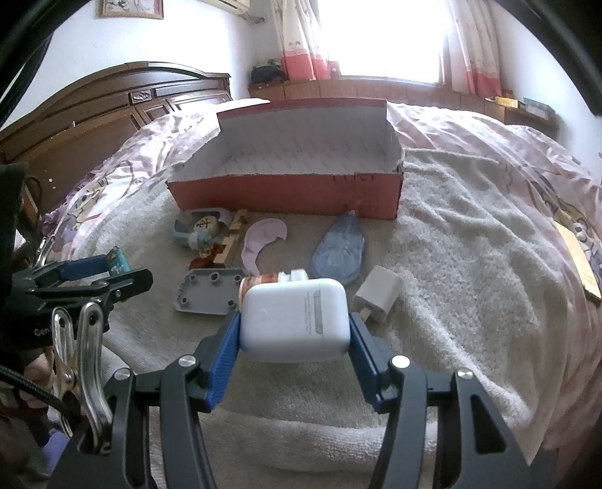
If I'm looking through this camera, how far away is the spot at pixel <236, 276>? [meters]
0.193
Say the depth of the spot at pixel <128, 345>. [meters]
0.161
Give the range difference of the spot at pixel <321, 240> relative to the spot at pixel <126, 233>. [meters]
-0.066
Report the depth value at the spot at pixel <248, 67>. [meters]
1.902
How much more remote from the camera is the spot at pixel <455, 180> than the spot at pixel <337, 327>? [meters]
0.141
